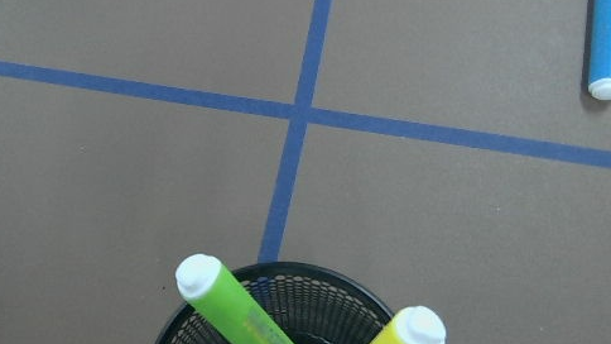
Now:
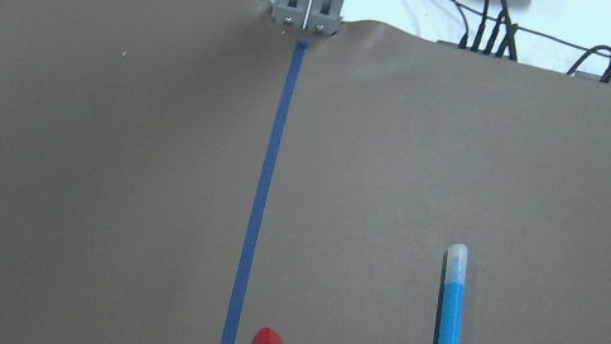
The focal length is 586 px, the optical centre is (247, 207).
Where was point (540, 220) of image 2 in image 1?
out of view
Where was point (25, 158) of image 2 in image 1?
out of view
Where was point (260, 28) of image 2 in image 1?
out of view
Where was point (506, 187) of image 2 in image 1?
out of view
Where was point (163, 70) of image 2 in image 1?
out of view
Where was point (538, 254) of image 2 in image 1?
out of view
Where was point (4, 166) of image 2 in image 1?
out of view
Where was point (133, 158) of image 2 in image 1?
out of view
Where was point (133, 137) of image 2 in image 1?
out of view
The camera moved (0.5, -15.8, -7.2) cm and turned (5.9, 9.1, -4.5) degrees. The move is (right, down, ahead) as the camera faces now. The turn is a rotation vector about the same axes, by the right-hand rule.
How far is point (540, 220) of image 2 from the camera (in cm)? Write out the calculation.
Same point in image 1: out of view, so can't triangulate
Depth by eye ~ 51.0 cm
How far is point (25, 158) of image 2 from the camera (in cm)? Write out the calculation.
Same point in image 1: out of view, so can't triangulate
Depth by eye ~ 49.3 cm
